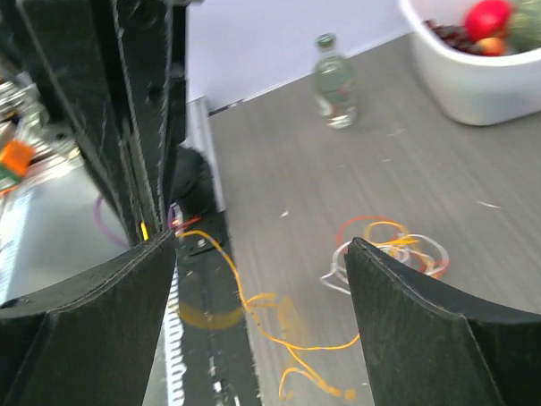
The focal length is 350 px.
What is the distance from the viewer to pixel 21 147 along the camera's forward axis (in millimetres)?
878

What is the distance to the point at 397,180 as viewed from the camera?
21.52 inches

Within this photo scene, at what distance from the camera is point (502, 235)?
1.495 feet

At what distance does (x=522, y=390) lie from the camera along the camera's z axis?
0.054 m

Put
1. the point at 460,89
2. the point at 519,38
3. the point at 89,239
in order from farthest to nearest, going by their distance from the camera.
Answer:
1. the point at 89,239
2. the point at 519,38
3. the point at 460,89

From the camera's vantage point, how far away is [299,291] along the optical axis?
0.499 meters

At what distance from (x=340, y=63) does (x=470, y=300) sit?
1.715 ft

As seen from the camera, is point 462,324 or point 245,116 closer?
point 462,324

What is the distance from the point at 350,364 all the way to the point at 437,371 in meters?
0.397

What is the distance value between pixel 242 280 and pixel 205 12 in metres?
0.517

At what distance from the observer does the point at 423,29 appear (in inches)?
19.92

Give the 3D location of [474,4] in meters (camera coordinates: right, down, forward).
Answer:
(0.364, -0.353, 0.617)

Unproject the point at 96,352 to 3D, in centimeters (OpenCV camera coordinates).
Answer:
(-4.1, 3.5, 8.1)

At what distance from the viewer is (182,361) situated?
493 millimetres

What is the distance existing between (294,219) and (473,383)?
1.644 feet

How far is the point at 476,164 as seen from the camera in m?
0.521

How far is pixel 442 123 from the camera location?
578 mm

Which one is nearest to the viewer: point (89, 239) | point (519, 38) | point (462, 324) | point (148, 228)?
point (462, 324)

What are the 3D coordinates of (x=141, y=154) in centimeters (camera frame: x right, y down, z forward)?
(-5.6, -2.1, 15.1)

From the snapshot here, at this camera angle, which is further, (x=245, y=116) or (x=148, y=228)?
(x=245, y=116)

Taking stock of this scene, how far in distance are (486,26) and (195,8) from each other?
1.706 ft

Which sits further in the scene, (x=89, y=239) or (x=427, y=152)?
(x=89, y=239)

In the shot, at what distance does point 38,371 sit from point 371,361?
9.4 cm
